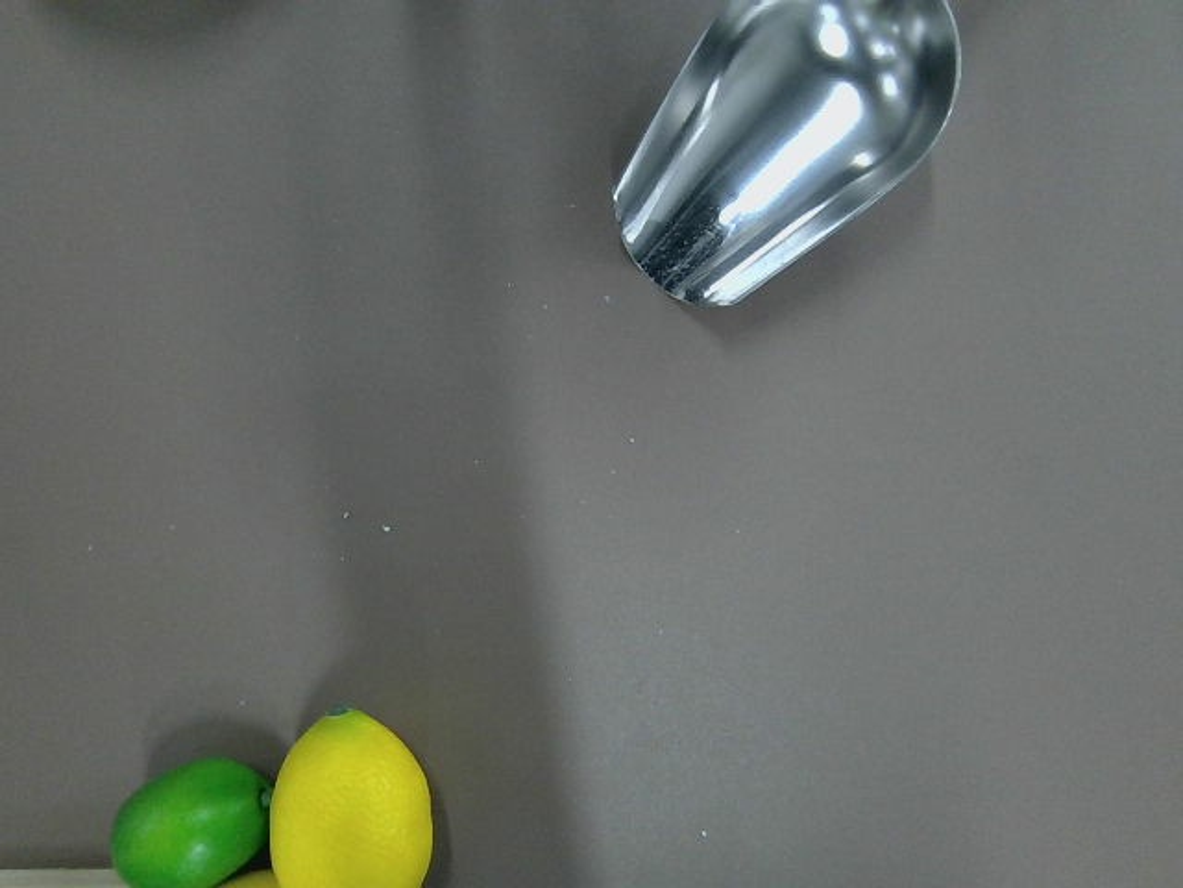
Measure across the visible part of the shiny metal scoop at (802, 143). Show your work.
Real span ~ 9.3 cm
Edges: (690, 55), (875, 200)
Span in pixels = sqrt((875 - 690)**2 + (200 - 55)**2) = 235 px
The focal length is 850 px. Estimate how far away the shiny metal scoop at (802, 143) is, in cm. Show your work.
Distance from the camera = focal length * real span / span in pixels = 850 * 9.3 / 235 = 33.6 cm
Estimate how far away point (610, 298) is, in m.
0.373
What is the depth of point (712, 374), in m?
0.373
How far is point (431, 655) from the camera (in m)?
0.389
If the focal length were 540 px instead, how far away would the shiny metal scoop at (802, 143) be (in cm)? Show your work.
Distance from the camera = focal length * real span / span in pixels = 540 * 9.3 / 235 = 21.4 cm
